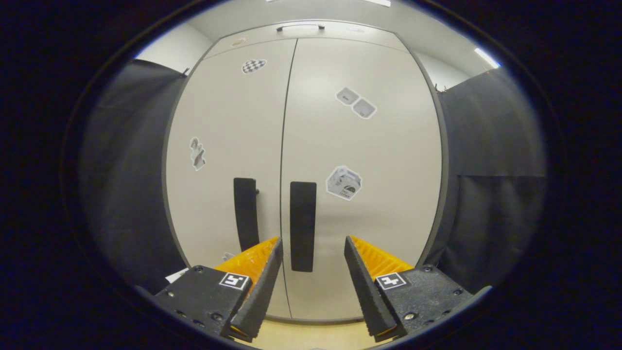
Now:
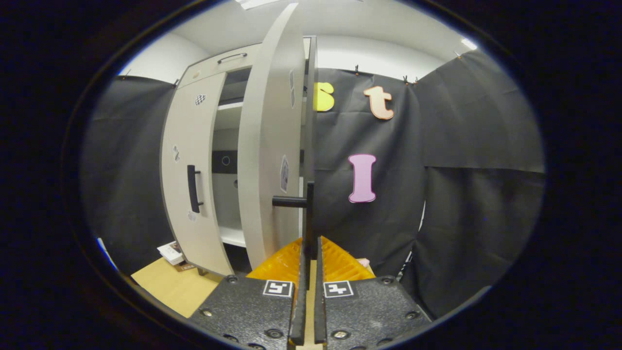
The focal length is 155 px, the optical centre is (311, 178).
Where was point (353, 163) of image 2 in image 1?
hidden
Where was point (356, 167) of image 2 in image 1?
hidden
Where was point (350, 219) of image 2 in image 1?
hidden
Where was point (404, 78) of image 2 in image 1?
[435, 86]
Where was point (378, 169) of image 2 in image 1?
hidden
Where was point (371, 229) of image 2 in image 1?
hidden
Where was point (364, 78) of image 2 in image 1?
hidden
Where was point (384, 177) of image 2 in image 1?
hidden
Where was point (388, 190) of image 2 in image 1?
hidden
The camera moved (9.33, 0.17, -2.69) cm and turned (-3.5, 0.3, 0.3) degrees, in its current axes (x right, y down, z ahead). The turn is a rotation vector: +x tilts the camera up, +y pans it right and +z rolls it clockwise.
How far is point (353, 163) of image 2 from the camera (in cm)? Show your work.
In image 1: hidden, so can't triangulate
Estimated depth ≈ 31.3 cm
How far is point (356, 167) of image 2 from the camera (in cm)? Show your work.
In image 1: hidden, so can't triangulate
Estimated depth ≈ 31.4 cm
